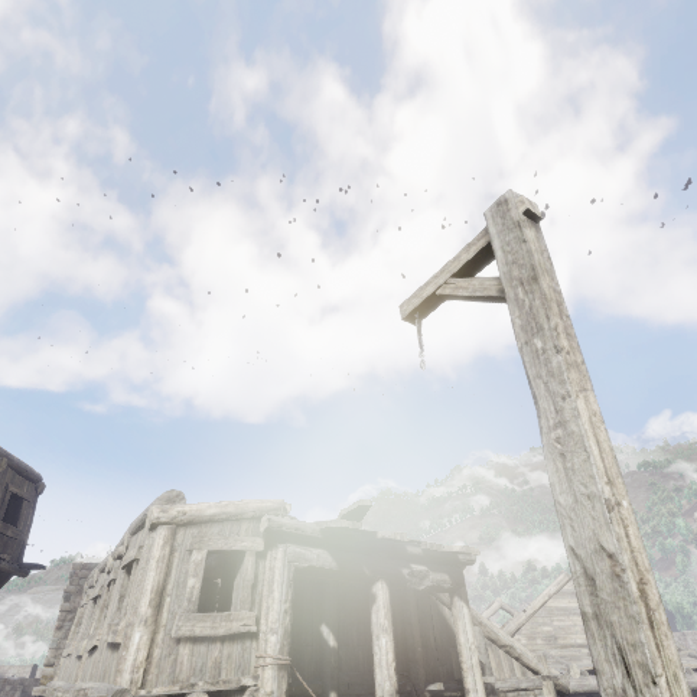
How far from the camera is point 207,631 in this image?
692 cm

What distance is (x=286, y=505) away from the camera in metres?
9.08

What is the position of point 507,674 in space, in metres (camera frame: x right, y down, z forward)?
(4.41, 9.07, 11.92)

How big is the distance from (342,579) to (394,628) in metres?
3.61

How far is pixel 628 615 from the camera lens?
2048 mm

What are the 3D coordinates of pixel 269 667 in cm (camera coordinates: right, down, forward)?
(-128, 516, 697)

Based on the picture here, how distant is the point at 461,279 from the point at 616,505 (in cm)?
232

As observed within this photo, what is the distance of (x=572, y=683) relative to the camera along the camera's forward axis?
15422 millimetres

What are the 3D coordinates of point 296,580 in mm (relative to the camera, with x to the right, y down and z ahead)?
(-1193, 5388, 10161)

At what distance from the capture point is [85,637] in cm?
1006

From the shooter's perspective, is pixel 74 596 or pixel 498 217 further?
pixel 74 596

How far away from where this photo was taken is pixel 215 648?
22.7 ft

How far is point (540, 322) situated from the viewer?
3.12 metres

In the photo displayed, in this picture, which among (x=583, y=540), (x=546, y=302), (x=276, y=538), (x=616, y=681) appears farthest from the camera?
(x=276, y=538)

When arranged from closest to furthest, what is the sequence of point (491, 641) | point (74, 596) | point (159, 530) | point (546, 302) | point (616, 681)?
point (616, 681) → point (546, 302) → point (159, 530) → point (491, 641) → point (74, 596)

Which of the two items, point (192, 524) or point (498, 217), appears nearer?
point (498, 217)

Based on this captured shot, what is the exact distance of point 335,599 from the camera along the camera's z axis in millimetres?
10273

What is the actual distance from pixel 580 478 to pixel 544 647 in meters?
20.9

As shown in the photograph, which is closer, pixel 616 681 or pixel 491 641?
pixel 616 681

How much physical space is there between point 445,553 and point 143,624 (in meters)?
6.22

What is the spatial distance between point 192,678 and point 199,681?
14 cm

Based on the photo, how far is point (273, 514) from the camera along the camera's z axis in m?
8.57

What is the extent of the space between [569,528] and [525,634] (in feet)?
67.6
